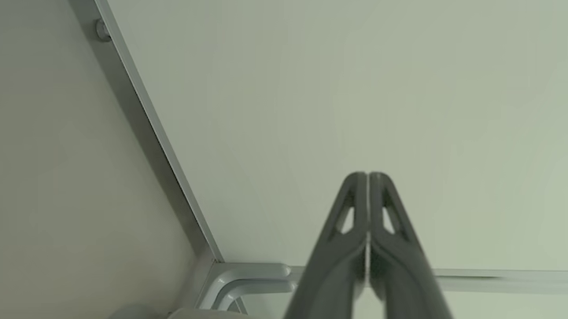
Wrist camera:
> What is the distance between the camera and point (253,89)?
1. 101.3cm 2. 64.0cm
2.
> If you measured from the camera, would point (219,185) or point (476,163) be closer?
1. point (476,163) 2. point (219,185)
1.
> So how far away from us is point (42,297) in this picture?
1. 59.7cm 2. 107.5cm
1.
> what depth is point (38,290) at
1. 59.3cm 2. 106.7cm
1.
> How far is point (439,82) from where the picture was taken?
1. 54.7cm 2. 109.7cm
1.
